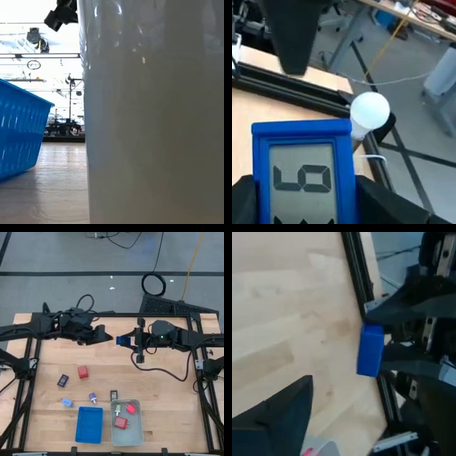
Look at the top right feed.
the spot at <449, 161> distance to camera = 9 ft
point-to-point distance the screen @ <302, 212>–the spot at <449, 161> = 9 ft
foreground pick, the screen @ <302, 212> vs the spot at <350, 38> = The screen @ <302, 212>
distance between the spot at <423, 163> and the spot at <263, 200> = 8 ft
